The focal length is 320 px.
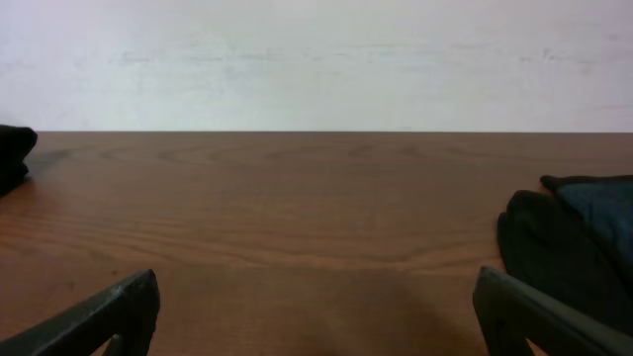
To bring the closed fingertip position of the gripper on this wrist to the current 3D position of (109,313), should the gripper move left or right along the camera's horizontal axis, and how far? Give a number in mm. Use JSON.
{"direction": "left", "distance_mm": 47}

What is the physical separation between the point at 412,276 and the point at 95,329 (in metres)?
0.287

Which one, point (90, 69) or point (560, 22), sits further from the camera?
point (90, 69)

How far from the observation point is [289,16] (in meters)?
0.510

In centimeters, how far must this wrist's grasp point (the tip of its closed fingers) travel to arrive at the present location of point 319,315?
20.2

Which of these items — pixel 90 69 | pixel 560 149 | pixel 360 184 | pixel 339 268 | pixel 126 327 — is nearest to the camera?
pixel 126 327

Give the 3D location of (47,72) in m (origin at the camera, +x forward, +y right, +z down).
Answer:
(0.608, -0.508, -0.199)

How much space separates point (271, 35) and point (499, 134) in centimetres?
43.3

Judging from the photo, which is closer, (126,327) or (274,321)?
(126,327)

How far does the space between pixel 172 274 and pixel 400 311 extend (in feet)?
0.732

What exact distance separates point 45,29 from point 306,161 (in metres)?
0.523

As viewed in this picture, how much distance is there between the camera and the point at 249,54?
0.549 metres

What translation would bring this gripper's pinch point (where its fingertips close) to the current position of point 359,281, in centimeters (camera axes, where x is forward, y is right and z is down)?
(21.2, 4.4, 6.5)

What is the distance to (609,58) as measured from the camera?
49.1cm

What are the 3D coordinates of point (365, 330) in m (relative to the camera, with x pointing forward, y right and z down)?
(0.264, 0.043, 0.127)

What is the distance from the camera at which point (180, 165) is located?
52.1 cm

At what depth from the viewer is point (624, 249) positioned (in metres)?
0.290

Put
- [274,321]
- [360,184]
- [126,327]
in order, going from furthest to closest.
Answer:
1. [360,184]
2. [274,321]
3. [126,327]

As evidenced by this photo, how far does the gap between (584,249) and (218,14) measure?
57.3cm

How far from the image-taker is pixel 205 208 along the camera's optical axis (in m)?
0.418

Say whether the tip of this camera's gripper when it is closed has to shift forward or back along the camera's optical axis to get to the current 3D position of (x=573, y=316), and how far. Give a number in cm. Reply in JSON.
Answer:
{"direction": "back", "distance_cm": 3.1}

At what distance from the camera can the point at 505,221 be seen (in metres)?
0.348

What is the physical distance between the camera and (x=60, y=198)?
0.453 meters

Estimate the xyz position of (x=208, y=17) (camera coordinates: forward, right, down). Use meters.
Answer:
(0.525, -0.174, -0.263)

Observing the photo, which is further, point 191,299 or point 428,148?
point 428,148

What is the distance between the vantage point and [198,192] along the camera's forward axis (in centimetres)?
45.1

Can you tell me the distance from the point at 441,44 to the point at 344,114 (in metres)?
0.193
